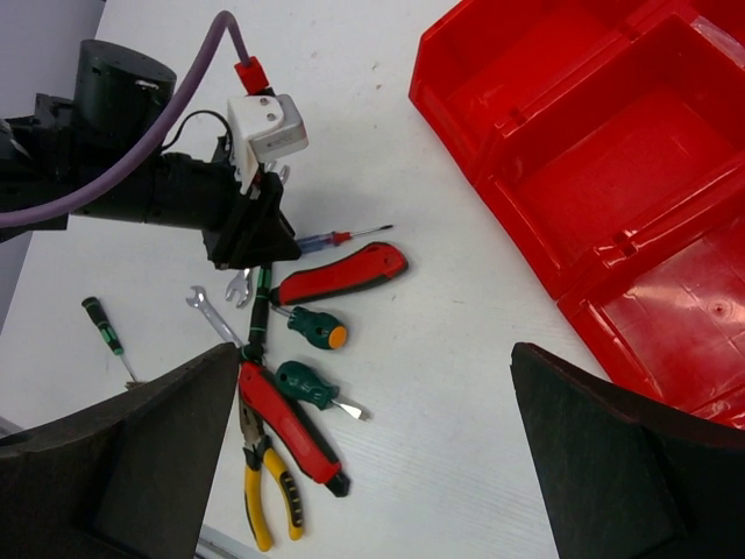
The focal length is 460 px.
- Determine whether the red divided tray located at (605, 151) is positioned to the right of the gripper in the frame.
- Yes
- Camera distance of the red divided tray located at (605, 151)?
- 37.1 cm
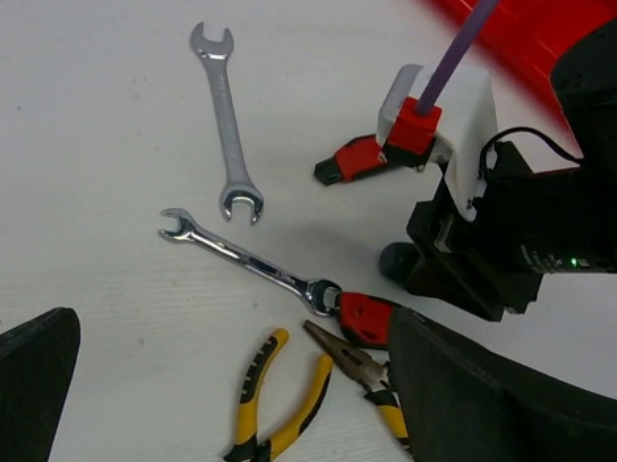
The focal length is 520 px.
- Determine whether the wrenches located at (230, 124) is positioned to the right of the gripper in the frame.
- No
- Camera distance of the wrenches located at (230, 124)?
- 40.0 cm
